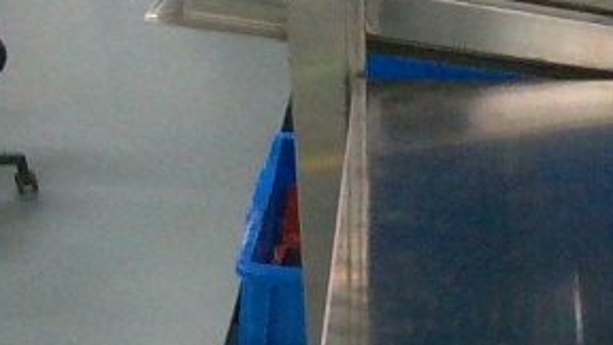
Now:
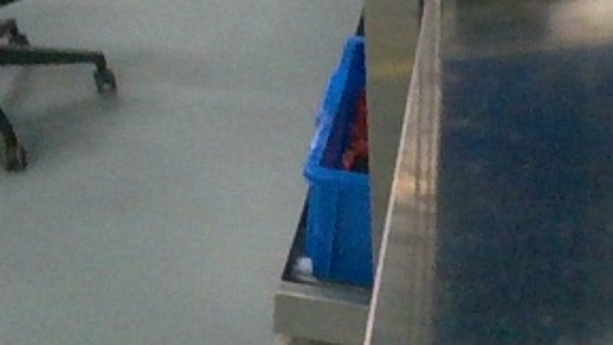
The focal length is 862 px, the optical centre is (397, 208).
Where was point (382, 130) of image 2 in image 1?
[314, 224]
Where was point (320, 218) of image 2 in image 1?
[253, 313]
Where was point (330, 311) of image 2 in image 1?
out of view
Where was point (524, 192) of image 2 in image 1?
[455, 279]
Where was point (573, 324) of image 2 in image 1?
out of view
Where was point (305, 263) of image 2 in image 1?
out of view
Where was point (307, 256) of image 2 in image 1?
out of view
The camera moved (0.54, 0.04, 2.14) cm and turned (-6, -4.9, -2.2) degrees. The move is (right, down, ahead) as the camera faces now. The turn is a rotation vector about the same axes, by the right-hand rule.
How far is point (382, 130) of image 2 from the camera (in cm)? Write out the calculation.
In image 1: (314, 224)
Lens distortion: small
Corrected for the turn = (314, 224) rotated by (6, 4.9, 2.2) degrees = (389, 132)
Shift in x = 389 − 382 = 7 px, too small to triangulate
Depth by eye ≈ 81.1 cm
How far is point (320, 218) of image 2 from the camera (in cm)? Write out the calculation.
In image 1: (253, 313)
Lens distortion: small
Corrected for the turn = (253, 313) rotated by (6, 4.9, 2.2) degrees = (327, 217)
Shift in x = 327 − 320 = 7 px, too small to triangulate
Depth by eye ≈ 102.7 cm
